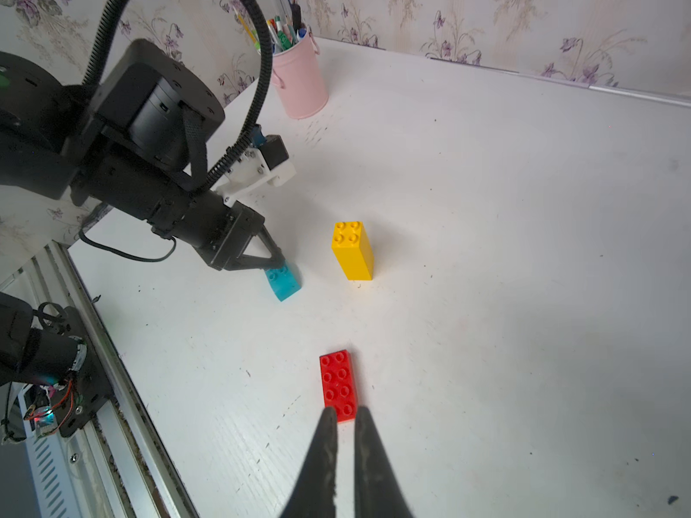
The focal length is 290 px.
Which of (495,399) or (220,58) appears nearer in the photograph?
(495,399)

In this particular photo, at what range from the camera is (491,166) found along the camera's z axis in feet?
1.335

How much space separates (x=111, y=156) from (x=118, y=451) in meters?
0.327

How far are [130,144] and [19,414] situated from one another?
1.458ft

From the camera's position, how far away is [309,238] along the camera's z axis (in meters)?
0.423

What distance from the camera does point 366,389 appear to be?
0.311 metres

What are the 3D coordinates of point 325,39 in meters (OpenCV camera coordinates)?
(-0.050, -0.511, 0.720)

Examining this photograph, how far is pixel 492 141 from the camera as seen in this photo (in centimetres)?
42.7

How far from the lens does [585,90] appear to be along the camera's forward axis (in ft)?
1.422

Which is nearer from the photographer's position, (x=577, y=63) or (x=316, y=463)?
(x=316, y=463)

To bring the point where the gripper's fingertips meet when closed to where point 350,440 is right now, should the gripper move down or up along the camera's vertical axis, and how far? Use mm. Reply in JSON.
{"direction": "down", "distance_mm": 118}

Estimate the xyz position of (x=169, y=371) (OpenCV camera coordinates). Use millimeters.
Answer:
(-232, 139, 376)

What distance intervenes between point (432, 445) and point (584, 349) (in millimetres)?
168

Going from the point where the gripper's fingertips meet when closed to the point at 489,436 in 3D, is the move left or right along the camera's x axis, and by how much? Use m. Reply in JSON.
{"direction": "right", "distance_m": 0.133}

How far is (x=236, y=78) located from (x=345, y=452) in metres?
0.818

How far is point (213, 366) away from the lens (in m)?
0.364

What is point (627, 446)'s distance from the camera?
0.245 metres

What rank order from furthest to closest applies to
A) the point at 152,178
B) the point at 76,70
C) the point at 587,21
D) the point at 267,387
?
1. the point at 76,70
2. the point at 587,21
3. the point at 267,387
4. the point at 152,178

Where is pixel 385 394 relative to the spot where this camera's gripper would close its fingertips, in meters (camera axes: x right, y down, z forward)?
(0.043, 0.081, 0.208)

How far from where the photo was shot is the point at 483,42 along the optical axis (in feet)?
1.735

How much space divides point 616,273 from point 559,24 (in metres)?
0.379

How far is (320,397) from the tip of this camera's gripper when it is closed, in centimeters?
24.1

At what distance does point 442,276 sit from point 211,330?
1.012 feet

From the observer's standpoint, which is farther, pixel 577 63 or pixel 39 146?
pixel 577 63

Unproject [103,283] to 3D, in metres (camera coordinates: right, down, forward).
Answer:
(-0.414, 0.040, 0.486)

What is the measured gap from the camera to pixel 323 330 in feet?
1.155

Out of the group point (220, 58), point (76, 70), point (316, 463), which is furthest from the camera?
point (220, 58)
